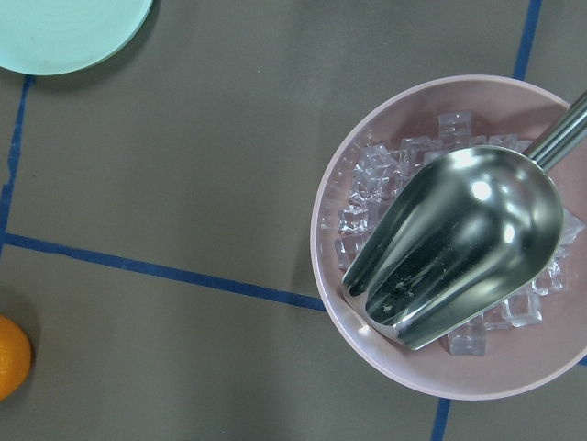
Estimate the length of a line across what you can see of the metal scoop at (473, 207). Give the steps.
Actual span ≈ 9.6 cm
Endpoints: (440, 155), (523, 285)
Span in the image = √((523 - 440)² + (285 - 155)²) = 154 px
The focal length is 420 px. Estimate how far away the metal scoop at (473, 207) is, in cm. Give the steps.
Distance = focal length · actual span / span in the image = 420 · 9.6 / 154 = 26.2 cm
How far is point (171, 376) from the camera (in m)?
0.363
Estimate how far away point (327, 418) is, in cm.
36.0
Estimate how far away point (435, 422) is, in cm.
35.9
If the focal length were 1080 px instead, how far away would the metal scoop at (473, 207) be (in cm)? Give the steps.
Distance = focal length · actual span / span in the image = 1080 · 9.6 / 154 = 67.3 cm
